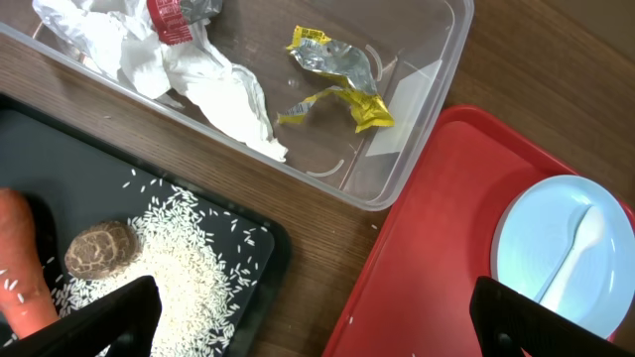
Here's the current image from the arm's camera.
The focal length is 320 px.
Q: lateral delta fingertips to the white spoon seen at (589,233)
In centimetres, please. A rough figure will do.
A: right by 31
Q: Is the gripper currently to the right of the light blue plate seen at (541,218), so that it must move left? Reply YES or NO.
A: NO.
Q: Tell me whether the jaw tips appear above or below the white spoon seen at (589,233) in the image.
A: Below.
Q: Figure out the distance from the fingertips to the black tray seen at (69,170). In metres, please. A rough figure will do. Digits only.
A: 0.26
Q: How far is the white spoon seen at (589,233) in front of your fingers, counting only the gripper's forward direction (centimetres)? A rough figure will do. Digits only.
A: 23
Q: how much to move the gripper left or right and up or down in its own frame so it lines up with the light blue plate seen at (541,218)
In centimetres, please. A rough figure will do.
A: right by 25 / down by 12
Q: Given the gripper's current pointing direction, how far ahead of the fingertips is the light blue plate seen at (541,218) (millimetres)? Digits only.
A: 227
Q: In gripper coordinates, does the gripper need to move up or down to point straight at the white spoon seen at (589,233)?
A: down
